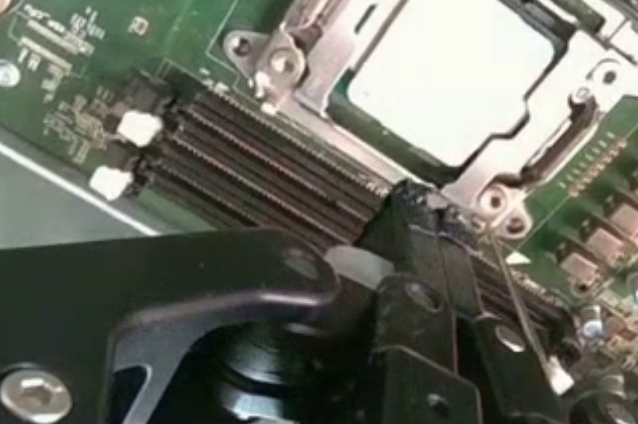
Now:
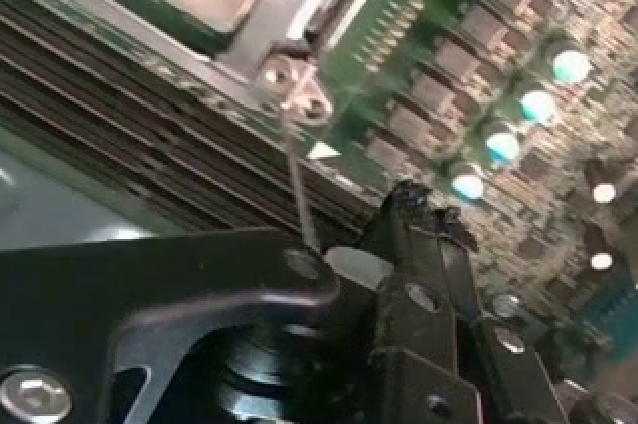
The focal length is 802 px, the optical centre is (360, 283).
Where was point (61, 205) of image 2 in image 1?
hidden
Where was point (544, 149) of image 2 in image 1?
out of view
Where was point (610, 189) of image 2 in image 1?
out of view
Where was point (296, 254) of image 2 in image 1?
on the gripper
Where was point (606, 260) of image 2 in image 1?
out of view
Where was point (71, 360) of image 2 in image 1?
on the gripper
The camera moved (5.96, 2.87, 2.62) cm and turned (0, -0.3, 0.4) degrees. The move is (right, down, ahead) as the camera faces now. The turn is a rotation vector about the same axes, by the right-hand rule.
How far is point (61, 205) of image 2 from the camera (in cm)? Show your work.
Same point in image 1: hidden, so can't triangulate
Depth ≈ 22.9 cm
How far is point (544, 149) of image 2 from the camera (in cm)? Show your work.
Same point in image 1: out of view, so can't triangulate
Depth ≈ 21.3 cm
